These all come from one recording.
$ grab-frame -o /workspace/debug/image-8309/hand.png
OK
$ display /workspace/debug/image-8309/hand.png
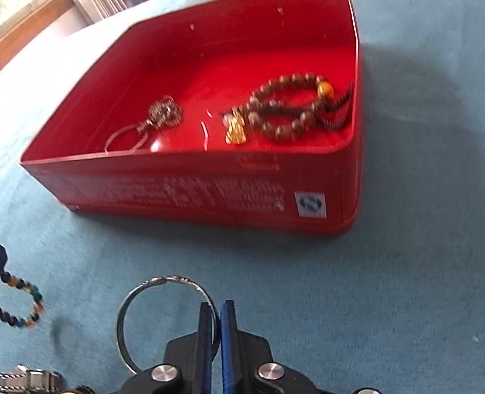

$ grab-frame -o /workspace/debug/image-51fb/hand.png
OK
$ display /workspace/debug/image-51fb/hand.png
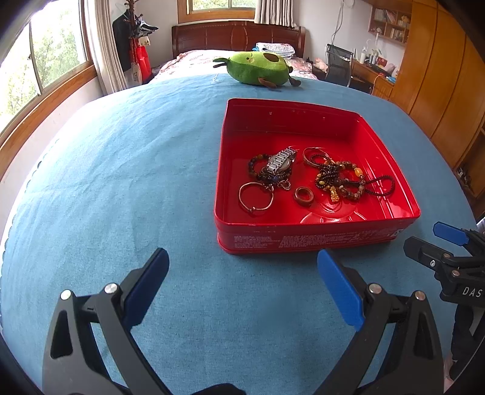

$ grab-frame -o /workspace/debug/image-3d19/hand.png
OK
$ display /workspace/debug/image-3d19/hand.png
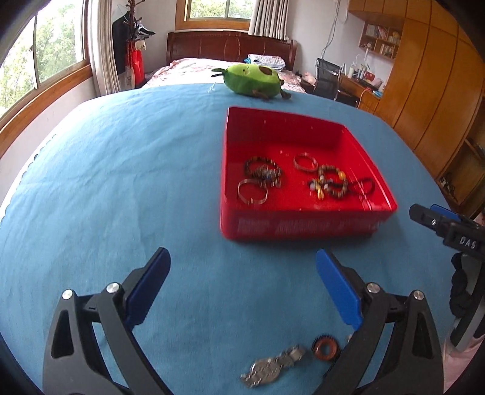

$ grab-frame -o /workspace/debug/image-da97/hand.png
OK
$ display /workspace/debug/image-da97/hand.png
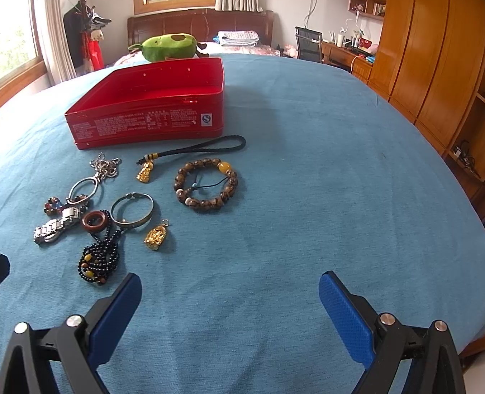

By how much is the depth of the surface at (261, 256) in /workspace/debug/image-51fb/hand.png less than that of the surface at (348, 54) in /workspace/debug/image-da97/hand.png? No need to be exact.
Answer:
170 centimeters
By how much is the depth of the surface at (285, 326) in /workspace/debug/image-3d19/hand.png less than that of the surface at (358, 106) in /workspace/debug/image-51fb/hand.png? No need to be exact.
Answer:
29 centimeters
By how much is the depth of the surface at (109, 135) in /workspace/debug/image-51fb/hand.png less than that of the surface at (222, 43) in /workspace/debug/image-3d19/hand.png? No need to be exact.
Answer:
151 centimeters
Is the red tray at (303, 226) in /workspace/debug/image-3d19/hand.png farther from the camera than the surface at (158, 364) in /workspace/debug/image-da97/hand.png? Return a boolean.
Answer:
True
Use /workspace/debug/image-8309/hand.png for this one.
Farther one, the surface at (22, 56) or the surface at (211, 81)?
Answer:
The surface at (22, 56)
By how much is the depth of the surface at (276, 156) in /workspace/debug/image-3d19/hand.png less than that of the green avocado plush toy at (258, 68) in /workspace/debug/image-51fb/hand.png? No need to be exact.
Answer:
8 centimeters
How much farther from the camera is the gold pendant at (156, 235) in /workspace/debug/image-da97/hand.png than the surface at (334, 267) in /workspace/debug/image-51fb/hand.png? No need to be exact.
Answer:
10 centimeters
